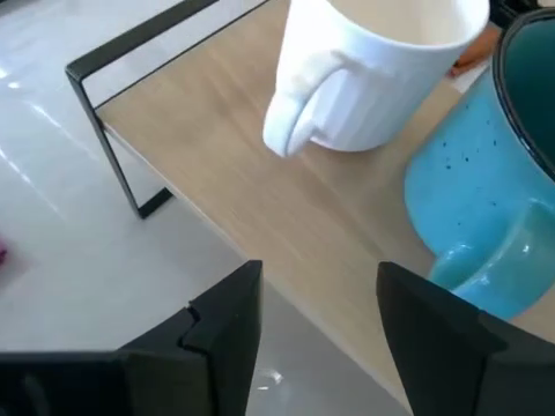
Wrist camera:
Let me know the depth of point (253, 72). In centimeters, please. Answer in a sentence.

In this image, the depth of point (253, 72) is roughly 24.1 centimeters.

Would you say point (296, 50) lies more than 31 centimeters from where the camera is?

no

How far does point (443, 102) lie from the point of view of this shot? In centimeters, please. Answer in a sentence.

The distance from the camera to point (443, 102) is 26.2 centimeters.

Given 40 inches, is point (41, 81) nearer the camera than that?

yes

